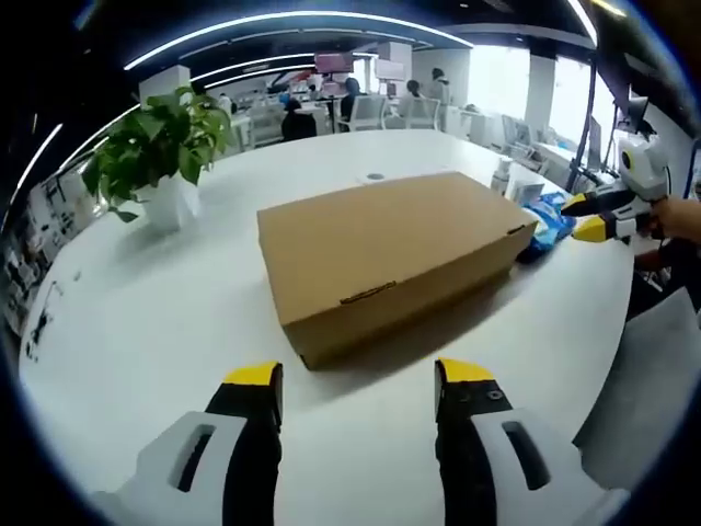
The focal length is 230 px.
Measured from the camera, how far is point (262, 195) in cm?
47.5

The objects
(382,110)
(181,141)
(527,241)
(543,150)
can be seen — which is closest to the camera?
(527,241)

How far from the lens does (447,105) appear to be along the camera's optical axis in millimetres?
2787

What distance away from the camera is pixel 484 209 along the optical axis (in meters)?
0.235

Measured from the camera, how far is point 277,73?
434.4 cm

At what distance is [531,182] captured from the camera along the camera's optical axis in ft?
1.323

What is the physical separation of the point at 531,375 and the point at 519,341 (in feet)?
0.146

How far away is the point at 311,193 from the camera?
0.467 m

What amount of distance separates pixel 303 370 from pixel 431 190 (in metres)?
0.247

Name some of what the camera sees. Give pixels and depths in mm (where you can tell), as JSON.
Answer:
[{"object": "closed cardboard shoe box", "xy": [385, 256], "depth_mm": 177}, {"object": "potted plant", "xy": [165, 147]}]

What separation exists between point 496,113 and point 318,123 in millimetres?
3754

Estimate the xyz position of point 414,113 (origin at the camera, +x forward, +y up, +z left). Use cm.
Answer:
(261.2, 199.6, -75.1)

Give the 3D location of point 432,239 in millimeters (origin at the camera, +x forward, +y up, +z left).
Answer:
(193, 19, -63)

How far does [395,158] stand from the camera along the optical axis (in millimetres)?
647

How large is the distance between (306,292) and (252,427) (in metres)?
0.103

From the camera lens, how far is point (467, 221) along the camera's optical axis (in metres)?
0.215

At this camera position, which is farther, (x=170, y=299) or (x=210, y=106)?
(x=210, y=106)

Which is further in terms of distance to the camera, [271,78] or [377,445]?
[271,78]
